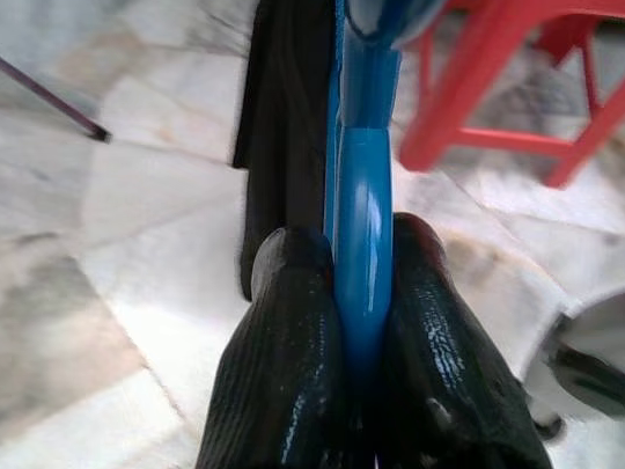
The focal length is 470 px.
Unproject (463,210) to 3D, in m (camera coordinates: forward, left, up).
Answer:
(0.888, -0.288, 0.046)

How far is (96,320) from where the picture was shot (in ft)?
2.511

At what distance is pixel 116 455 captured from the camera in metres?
0.702

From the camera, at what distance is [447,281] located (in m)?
0.072

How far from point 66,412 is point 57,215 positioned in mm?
332

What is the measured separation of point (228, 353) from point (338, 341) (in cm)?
1.5

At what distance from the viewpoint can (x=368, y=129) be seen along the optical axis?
74 millimetres

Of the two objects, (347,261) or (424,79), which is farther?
(424,79)

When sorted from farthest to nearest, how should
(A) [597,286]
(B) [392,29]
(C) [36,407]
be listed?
(A) [597,286] → (C) [36,407] → (B) [392,29]

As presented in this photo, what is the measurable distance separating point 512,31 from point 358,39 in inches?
25.28

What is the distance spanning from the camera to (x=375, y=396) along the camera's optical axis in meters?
0.067

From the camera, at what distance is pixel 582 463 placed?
2.512 ft

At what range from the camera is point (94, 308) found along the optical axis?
0.772 meters

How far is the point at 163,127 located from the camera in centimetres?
87.9

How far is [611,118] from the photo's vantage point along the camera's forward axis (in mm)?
748

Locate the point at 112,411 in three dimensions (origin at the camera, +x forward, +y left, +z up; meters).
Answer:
(0.720, 0.305, -0.271)

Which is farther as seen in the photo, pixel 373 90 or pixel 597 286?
pixel 597 286

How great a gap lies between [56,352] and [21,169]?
0.347 m

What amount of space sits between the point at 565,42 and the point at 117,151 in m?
0.952

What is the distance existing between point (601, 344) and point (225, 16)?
90.5 centimetres

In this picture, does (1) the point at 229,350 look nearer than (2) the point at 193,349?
Yes

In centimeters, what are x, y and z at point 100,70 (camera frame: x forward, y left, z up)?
(91.0, 42.1, 32.6)

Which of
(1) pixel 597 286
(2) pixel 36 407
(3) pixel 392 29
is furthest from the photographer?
(1) pixel 597 286
